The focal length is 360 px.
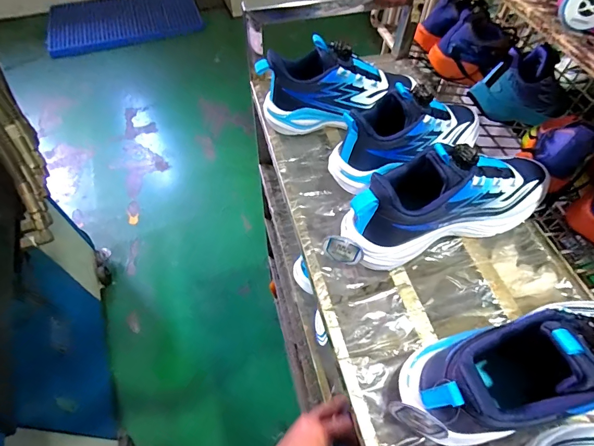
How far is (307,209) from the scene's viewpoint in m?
0.493

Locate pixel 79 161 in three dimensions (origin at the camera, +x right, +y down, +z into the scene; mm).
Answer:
(-1065, -303, 1792)

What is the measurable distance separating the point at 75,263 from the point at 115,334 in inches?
11.23

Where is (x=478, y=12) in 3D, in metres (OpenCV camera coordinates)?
(0.365, -0.423, 0.733)

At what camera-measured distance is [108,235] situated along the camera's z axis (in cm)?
157.8

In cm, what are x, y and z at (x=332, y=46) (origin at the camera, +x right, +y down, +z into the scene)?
(4.8, -24.0, 49.6)

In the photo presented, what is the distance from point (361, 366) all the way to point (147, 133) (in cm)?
186.3

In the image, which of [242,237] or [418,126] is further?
[242,237]

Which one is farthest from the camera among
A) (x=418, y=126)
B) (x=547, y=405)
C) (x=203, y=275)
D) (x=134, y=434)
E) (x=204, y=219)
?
(x=204, y=219)

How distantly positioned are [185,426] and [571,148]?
1231 millimetres

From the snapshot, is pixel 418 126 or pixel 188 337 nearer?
pixel 418 126

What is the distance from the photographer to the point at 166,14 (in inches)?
96.66

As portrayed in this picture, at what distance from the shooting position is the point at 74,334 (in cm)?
107.9

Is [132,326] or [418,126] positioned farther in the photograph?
[132,326]

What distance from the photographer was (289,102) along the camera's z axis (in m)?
0.538

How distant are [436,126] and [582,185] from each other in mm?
284

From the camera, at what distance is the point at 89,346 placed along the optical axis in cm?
113.6

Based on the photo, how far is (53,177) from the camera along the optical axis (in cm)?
171.1

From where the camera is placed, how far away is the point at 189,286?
1.464 m

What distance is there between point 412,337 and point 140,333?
3.708 feet

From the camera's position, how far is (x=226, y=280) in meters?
1.459

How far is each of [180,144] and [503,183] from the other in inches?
66.85

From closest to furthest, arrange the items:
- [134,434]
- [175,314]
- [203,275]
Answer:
[134,434] → [175,314] → [203,275]
